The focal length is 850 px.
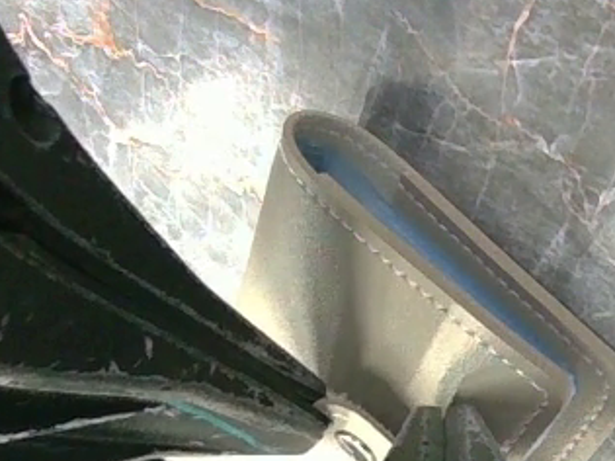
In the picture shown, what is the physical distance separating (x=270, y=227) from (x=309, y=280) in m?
0.015

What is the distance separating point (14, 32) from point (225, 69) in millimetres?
107

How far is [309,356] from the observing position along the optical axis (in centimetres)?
16.8

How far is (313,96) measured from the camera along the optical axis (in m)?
0.174

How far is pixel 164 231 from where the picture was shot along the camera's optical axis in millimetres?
243

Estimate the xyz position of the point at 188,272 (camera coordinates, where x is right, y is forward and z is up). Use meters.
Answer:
(-0.017, 0.132, -0.007)

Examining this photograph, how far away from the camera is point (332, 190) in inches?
5.89

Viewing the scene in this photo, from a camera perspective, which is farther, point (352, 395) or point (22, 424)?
point (352, 395)

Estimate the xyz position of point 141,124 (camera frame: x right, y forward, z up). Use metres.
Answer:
(-0.041, 0.233, 0.027)

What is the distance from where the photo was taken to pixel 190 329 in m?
0.129

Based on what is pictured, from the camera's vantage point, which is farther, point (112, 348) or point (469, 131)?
point (469, 131)

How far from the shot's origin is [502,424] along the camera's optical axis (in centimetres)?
13.9

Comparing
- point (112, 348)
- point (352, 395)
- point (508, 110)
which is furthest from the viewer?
point (352, 395)

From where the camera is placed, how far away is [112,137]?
247mm

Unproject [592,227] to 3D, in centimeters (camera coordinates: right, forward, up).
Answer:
(4.5, 12.9, 0.1)

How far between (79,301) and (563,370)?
0.074 metres

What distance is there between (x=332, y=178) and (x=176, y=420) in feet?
0.164

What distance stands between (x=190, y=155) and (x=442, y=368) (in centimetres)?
9.9

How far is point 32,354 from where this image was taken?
103mm

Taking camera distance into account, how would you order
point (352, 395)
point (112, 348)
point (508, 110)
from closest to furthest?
point (112, 348), point (508, 110), point (352, 395)

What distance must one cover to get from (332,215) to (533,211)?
0.116 ft

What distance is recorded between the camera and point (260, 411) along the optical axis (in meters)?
0.140
